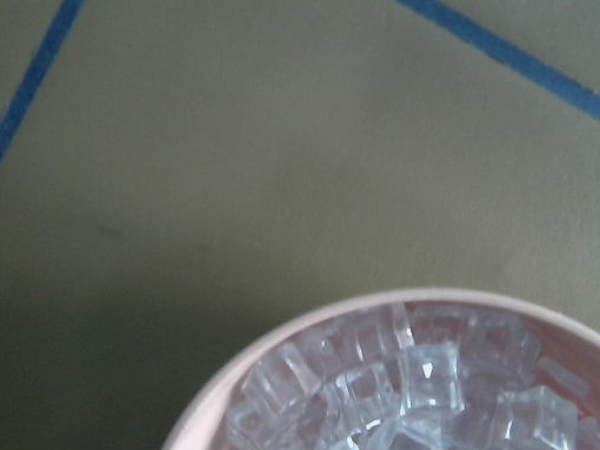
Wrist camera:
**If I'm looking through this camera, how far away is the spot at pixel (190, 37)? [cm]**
27.3 cm

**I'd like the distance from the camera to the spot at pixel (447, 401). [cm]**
19.9 cm

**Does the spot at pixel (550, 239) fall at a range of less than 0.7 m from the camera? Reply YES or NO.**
YES

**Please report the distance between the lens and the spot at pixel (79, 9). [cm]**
27.8 cm

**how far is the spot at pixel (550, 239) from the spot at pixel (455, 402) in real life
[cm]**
10.9 cm

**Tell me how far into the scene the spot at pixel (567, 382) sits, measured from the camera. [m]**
0.208 m

